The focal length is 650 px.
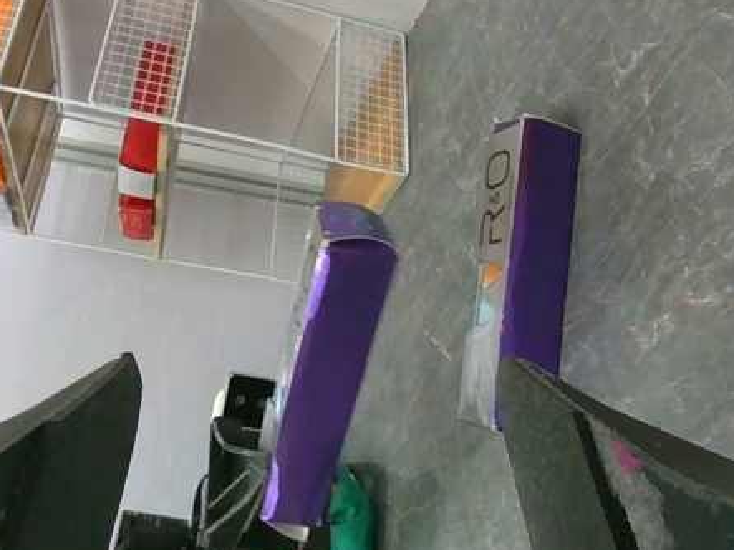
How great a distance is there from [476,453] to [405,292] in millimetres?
214

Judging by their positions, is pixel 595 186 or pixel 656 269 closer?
pixel 656 269

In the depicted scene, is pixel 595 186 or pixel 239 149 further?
pixel 239 149

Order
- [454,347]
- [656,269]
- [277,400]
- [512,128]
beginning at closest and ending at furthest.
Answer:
[656,269], [277,400], [512,128], [454,347]

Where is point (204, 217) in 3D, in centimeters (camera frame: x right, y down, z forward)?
(-25.4, -8.9, 100.2)

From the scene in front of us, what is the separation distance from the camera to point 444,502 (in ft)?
1.65

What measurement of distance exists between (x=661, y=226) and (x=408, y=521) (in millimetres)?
346

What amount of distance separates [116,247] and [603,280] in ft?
2.49

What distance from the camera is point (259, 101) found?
34.71 inches

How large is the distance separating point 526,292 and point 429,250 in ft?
0.73

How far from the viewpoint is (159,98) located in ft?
2.05

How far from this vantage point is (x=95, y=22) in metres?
0.74

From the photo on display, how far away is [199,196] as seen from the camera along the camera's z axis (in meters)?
1.01

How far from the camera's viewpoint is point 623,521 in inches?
3.54

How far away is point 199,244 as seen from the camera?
984 millimetres

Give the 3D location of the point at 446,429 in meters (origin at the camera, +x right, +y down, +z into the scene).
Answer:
(0.063, 0.123, 0.517)

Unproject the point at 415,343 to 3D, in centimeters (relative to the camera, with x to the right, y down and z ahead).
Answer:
(4.4, 6.4, 60.5)

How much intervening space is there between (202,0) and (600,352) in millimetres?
586

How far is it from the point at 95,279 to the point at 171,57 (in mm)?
401

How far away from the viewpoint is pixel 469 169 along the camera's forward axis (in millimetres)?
550

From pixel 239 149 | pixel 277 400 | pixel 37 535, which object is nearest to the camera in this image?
pixel 37 535

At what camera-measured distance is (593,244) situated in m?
0.38
